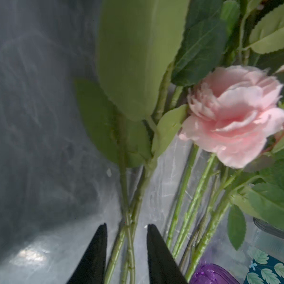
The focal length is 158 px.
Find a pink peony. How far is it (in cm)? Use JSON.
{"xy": [232, 115], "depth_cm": 10.2}
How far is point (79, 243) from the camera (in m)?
0.102
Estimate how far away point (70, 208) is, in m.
0.093
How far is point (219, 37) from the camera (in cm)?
9.9
